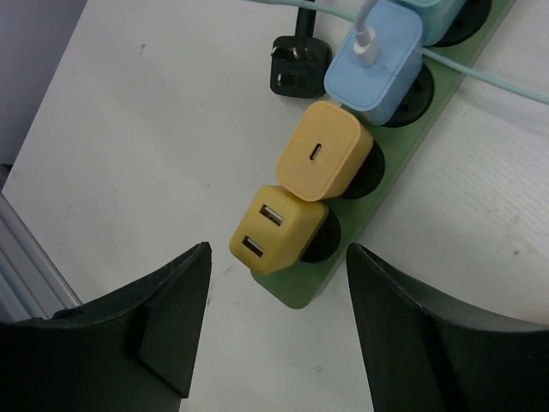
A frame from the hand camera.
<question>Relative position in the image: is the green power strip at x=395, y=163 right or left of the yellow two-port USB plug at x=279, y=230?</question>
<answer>right</answer>
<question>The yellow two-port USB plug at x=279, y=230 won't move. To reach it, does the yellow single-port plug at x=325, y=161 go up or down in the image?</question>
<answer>down</answer>
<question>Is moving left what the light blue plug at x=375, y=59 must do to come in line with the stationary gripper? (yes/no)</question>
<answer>yes</answer>
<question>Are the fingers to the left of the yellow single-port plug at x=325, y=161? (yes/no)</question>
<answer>yes</answer>
